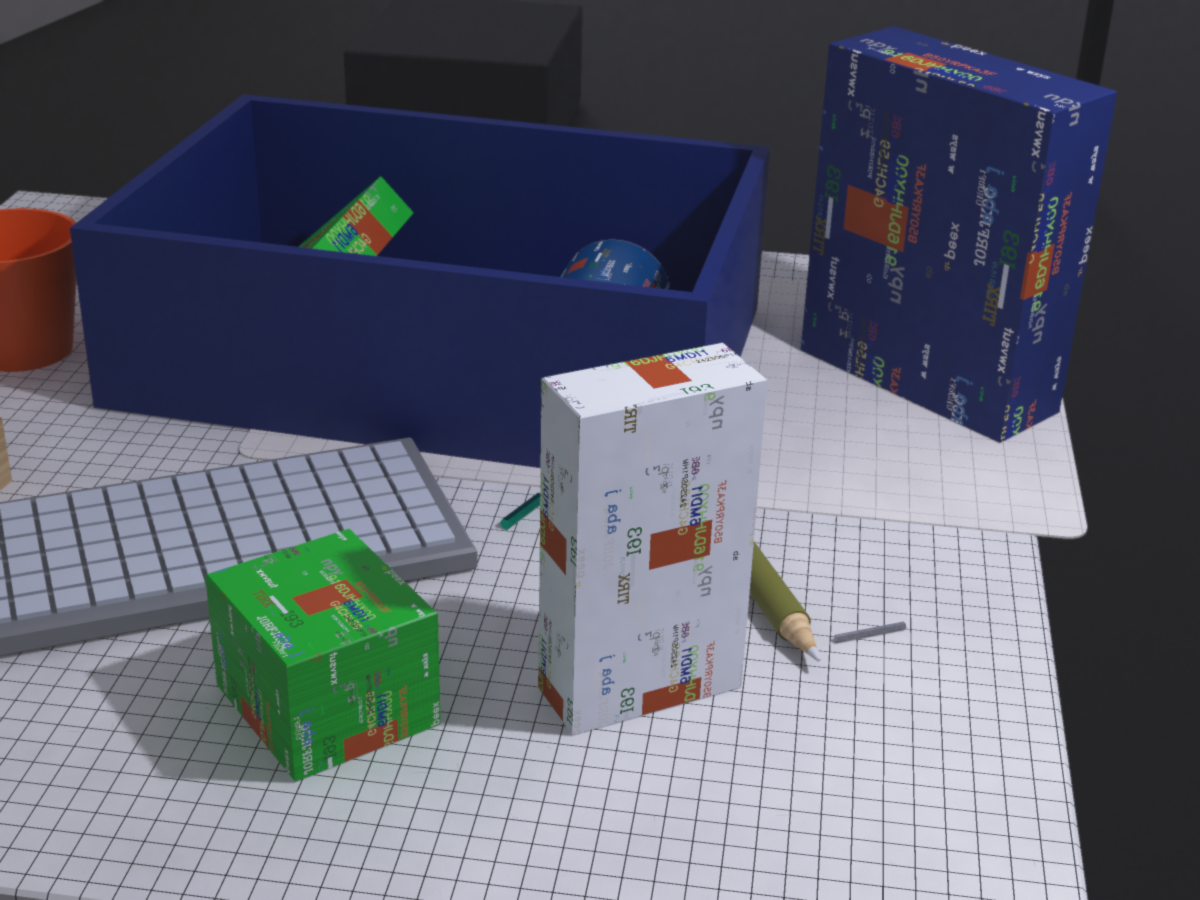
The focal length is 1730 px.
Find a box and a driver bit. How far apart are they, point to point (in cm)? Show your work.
Box: at (324, 652), depth ≈ 75.6 cm
Driver bit: at (520, 512), depth ≈ 97.4 cm
Difference across the image ≈ 9.3 cm
Depth difference = 97.4 - 75.6 = 21.8 cm
Total distance = sqrt(difference across the image^2 + depth difference^2) = sqrt(9.3^2 + 21.8^2) = 23.7 cm
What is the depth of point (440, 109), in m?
3.599
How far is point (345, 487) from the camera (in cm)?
96.8
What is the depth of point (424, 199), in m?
1.236
